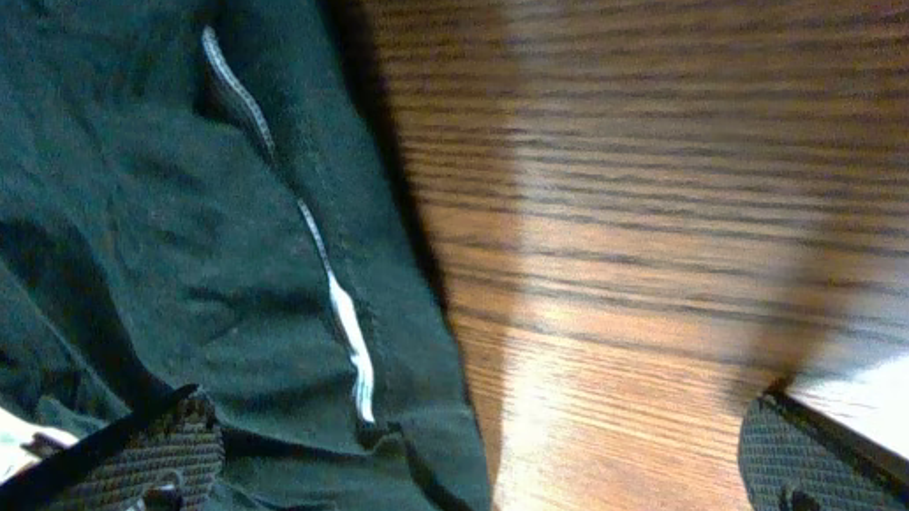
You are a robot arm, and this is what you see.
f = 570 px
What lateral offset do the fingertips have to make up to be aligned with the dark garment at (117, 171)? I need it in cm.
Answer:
8.5 centimetres left.
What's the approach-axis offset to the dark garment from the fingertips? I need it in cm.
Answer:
5.2 centimetres.
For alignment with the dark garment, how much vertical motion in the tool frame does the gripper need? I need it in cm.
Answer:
2.4 centimetres up.
